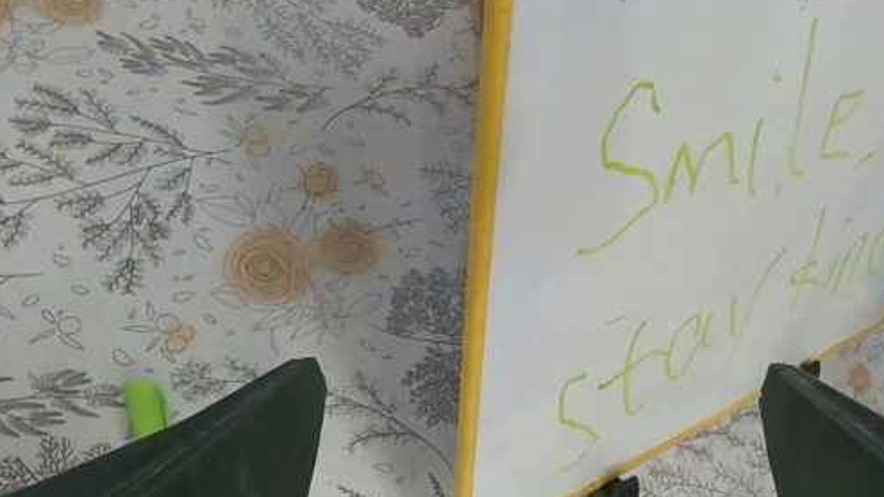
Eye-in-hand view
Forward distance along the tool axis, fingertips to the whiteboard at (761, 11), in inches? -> 6.3
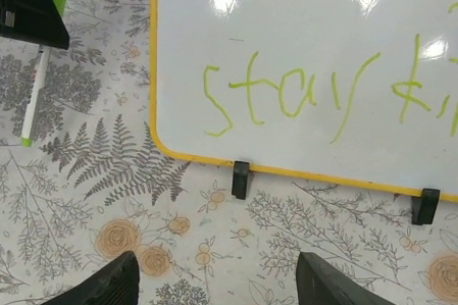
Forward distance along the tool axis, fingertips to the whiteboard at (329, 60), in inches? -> 8.6
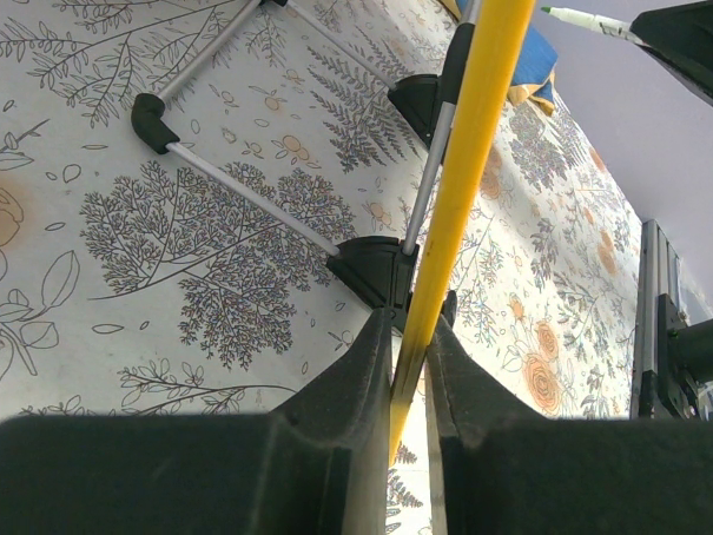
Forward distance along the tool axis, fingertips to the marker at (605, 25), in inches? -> 10.0
